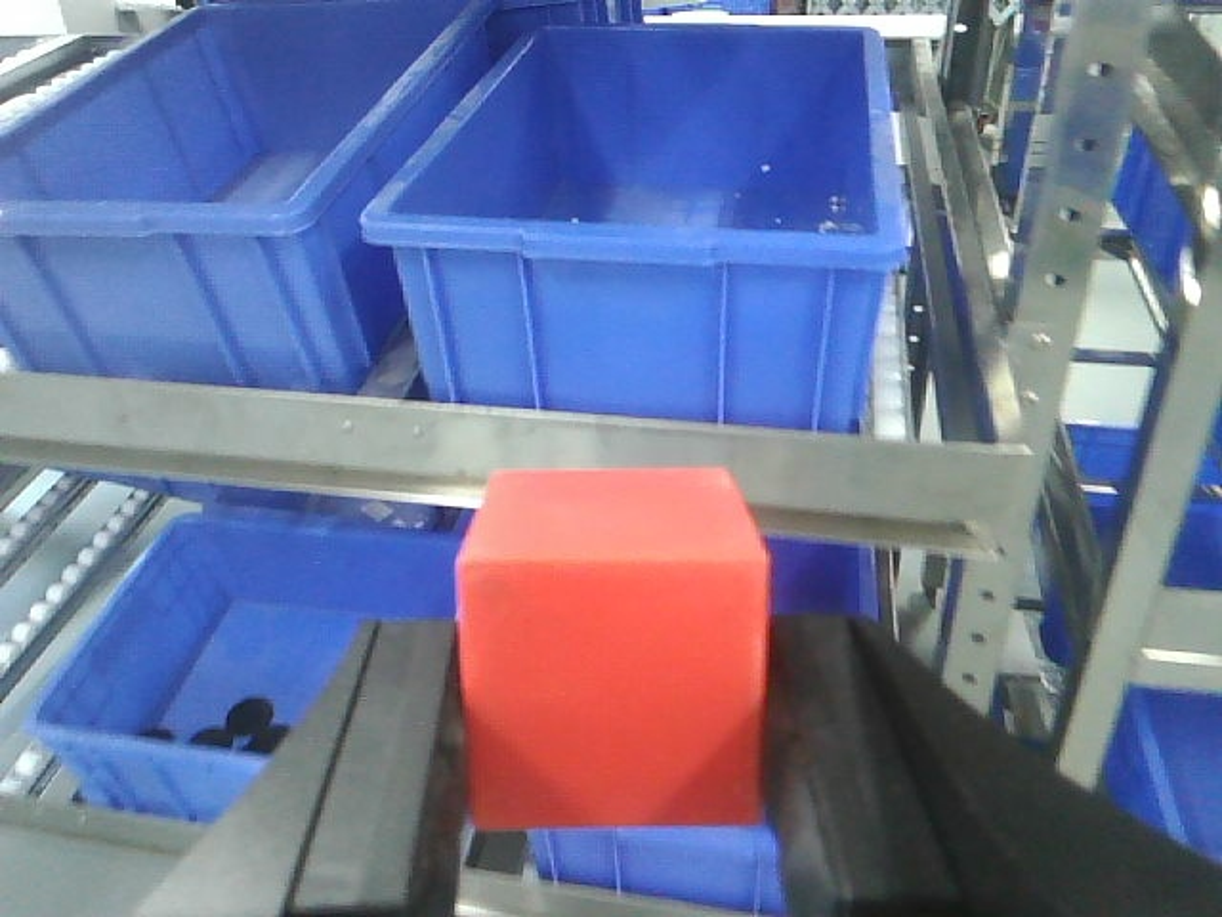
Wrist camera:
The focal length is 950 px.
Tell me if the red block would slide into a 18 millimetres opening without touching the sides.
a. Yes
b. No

b

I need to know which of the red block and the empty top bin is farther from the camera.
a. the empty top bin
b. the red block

a

